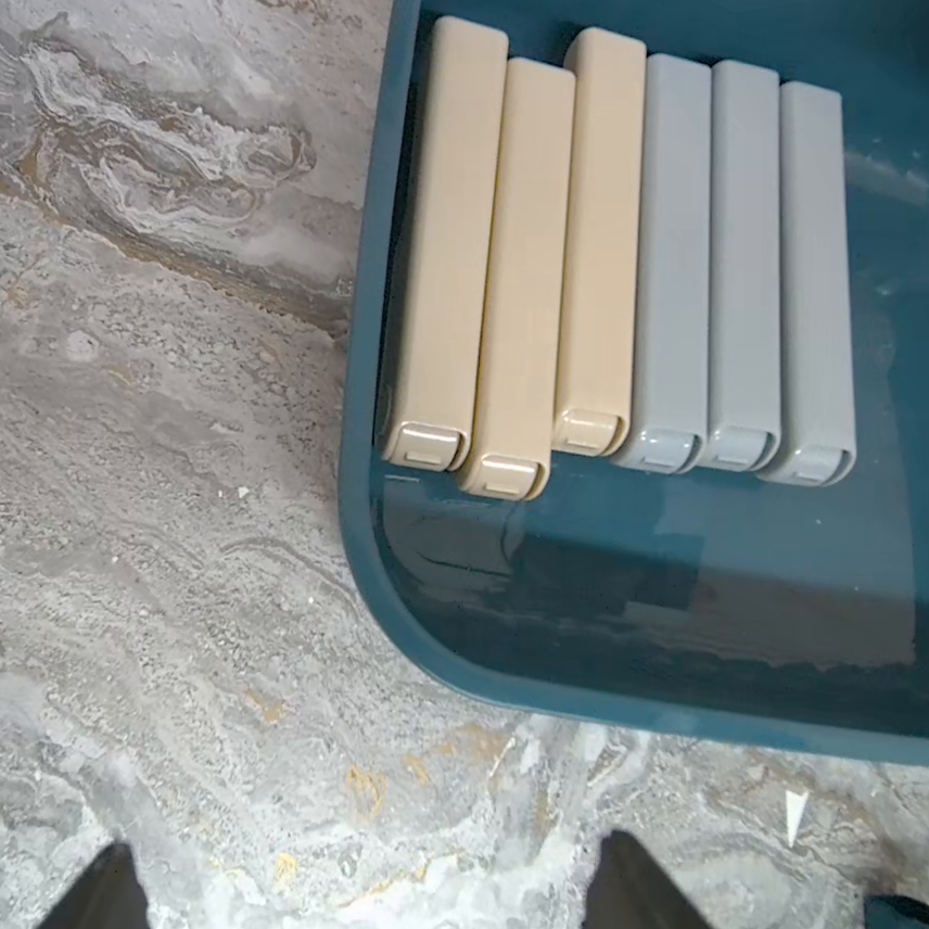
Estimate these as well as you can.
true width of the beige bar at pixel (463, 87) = 2.6 centimetres
